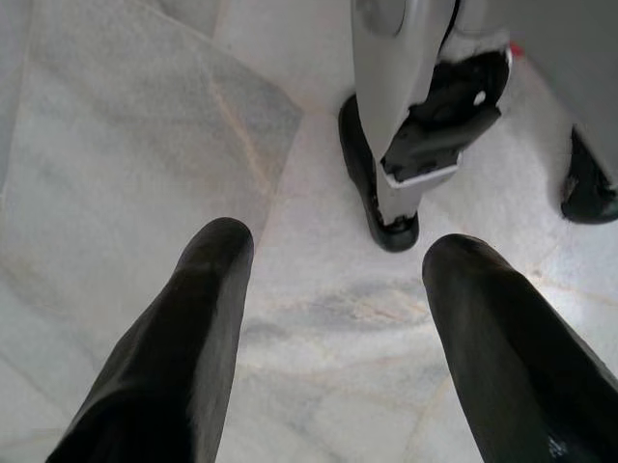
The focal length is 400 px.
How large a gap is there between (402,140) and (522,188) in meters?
0.352

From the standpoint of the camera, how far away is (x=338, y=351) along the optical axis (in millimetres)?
580

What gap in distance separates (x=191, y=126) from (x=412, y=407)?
0.524m

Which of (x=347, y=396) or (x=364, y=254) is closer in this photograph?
(x=364, y=254)

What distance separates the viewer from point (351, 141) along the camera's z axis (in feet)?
1.563

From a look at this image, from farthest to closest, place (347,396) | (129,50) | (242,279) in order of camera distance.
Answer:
(347,396)
(129,50)
(242,279)

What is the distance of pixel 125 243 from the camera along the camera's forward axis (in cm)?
54.2

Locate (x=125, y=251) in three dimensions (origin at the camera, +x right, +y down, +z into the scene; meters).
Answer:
(-0.264, 0.024, 0.545)

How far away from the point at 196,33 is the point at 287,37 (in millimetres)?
111

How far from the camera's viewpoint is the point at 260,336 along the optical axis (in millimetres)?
575

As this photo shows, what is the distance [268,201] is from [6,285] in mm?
403

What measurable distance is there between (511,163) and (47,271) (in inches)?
25.87

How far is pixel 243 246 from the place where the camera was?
0.096 meters

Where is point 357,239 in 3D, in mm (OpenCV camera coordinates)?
(60, 8, 537)

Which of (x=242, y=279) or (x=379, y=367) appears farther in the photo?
(x=379, y=367)

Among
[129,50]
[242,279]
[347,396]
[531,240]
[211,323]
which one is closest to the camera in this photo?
[211,323]

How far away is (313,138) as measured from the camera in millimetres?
501

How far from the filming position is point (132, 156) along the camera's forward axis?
1.672ft

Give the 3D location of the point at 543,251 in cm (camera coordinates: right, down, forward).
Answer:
(32.1, 2.4, 54.4)

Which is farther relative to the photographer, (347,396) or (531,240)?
(347,396)

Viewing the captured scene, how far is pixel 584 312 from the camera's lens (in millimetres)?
568

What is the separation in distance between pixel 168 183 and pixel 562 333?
20.38 inches

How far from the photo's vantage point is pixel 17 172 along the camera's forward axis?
515 millimetres
